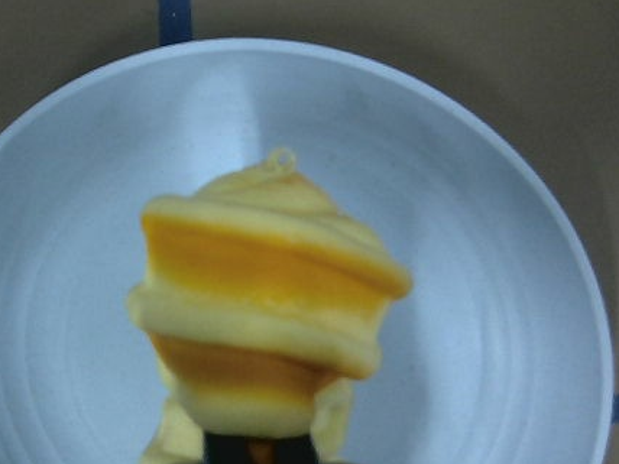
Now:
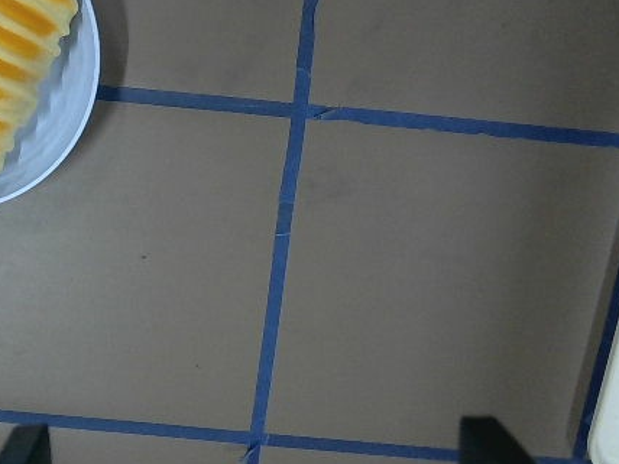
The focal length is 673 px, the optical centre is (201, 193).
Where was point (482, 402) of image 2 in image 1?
out of view
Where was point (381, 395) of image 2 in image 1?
out of view
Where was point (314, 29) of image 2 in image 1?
out of view
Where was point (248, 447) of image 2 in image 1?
out of view
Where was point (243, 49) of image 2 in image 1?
out of view
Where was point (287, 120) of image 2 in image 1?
out of view
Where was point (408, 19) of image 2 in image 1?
out of view
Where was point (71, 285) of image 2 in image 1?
out of view
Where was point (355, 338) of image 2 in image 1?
out of view
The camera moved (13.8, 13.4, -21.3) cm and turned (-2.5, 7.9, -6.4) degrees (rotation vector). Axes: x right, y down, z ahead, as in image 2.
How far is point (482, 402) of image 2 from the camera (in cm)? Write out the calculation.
Same point in image 1: out of view, so can't triangulate
Depth ≈ 48.6 cm
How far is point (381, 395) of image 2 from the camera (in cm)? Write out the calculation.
Same point in image 1: out of view, so can't triangulate
Depth ≈ 48.5 cm
